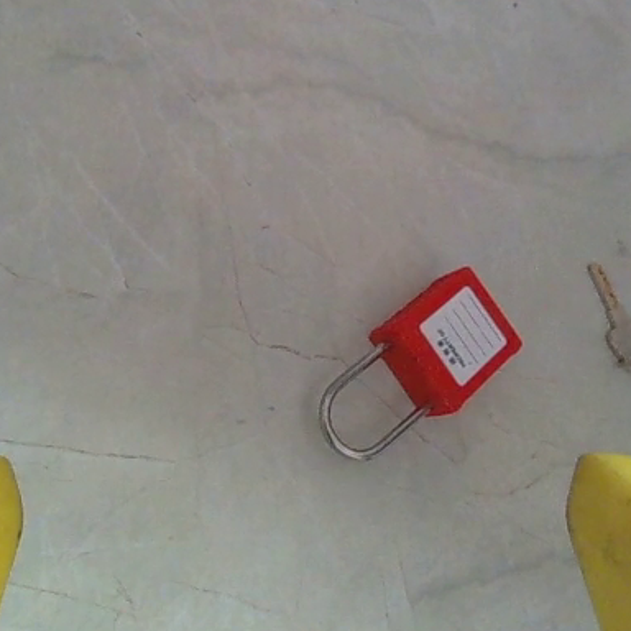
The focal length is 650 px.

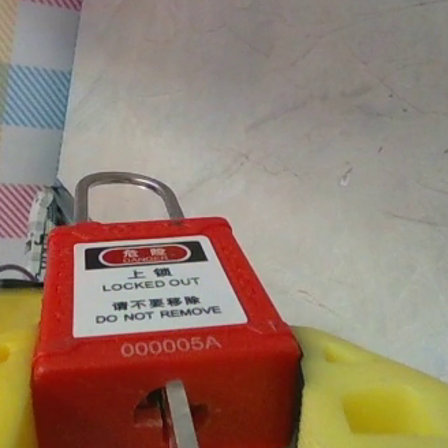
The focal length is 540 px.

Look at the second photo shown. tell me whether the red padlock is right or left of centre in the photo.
Left
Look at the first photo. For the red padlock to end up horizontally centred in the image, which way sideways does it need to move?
Left
